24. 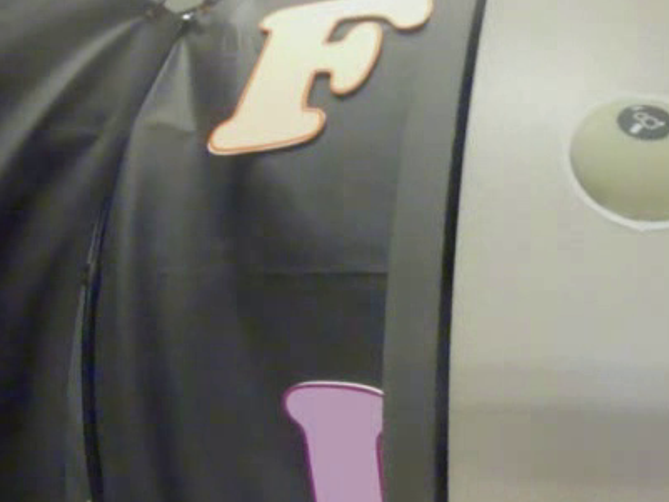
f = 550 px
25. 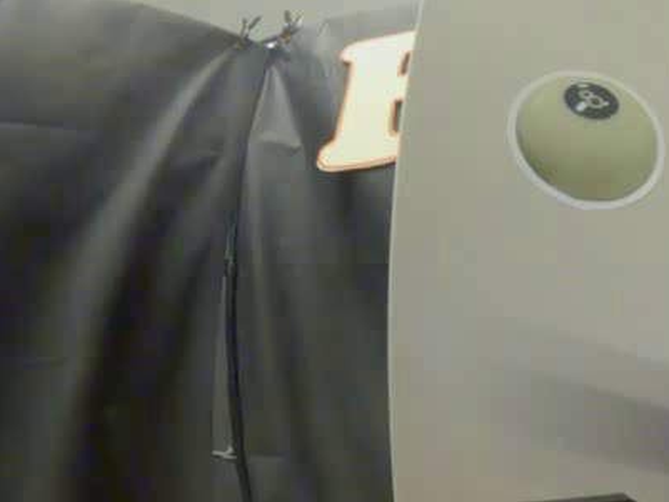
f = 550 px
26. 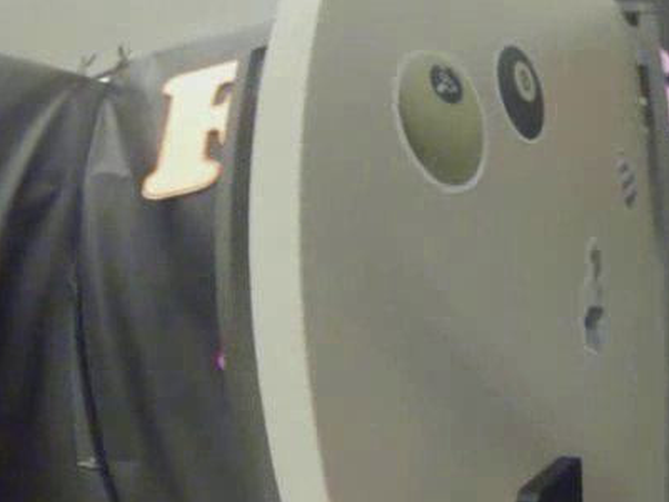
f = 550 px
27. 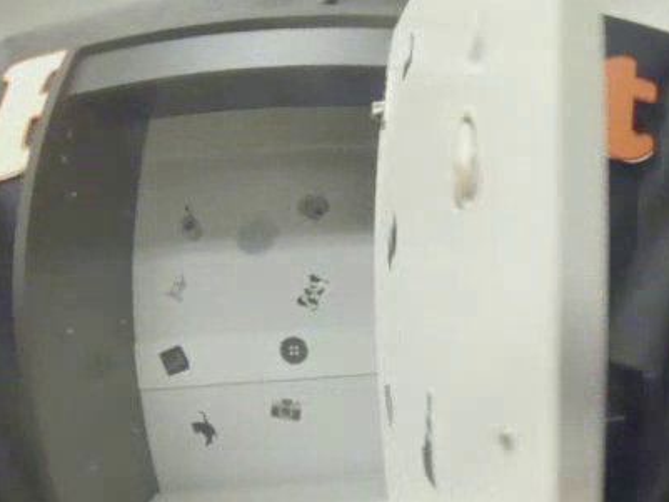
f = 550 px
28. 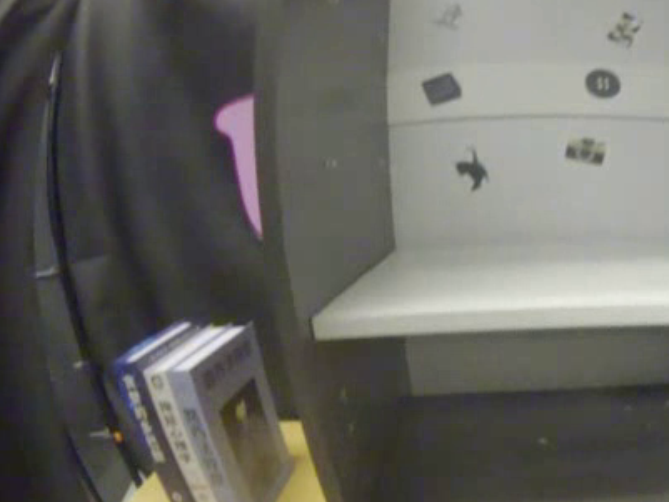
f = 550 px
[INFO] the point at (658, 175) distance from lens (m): 0.513
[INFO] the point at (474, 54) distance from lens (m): 0.568
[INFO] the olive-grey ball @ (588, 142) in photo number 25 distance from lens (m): 0.132
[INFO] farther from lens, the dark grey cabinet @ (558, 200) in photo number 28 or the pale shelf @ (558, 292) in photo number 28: dark grey cabinet
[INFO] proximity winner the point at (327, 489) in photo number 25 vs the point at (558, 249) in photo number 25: point at (558, 249) in photo number 25
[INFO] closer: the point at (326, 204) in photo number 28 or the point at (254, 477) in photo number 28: point at (326, 204) in photo number 28
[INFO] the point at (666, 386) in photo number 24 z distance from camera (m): 0.115
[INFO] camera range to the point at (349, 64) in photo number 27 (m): 0.657
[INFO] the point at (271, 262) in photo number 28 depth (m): 0.347
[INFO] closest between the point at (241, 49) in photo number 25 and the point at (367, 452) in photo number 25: point at (367, 452) in photo number 25
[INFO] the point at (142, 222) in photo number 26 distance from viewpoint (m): 0.904
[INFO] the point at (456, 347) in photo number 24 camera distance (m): 0.138
